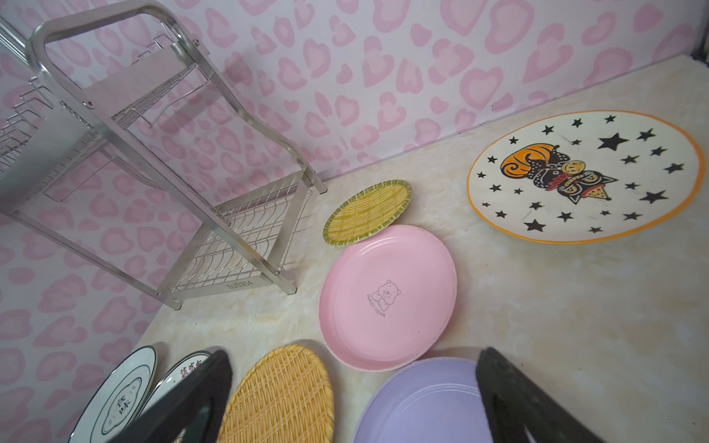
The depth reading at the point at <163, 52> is 356 mm.
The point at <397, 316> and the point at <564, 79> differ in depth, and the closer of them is the point at <397, 316>.
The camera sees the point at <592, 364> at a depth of 215 mm.
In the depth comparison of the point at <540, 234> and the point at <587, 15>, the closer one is the point at <540, 234>.
